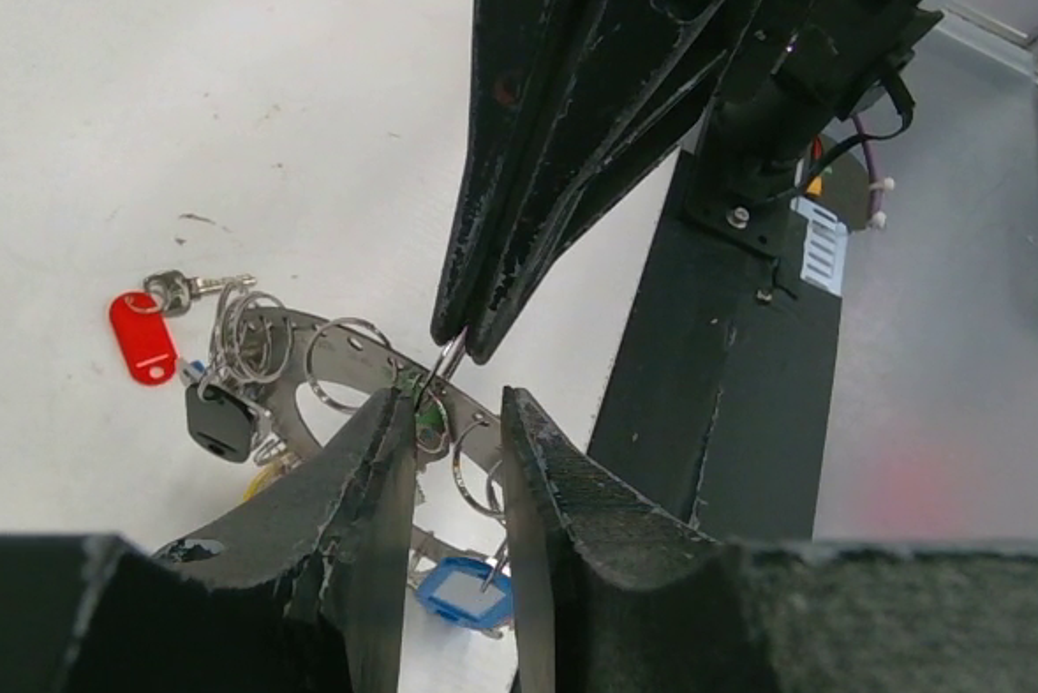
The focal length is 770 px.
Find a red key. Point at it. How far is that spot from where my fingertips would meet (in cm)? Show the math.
Where the fingertips would meet: at (457, 405), depth ≈ 14.9 cm
Red key: at (145, 342), depth ≈ 35.8 cm
Ahead = object depth − fingertip depth = 35.8 − 14.9 = 20.9 cm
Right of the fingertips ≈ -14.9 cm
Down from the fingertips ≈ -0.3 cm
Total distance = √(ahead² + right² + down²) = √(20.9² + (-14.9)² + (-0.3)²) = 25.7 cm
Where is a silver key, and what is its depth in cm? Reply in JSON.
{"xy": [177, 290], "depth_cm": 37.7}
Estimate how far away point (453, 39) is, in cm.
51.2
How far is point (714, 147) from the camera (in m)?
0.513
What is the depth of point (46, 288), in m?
0.364
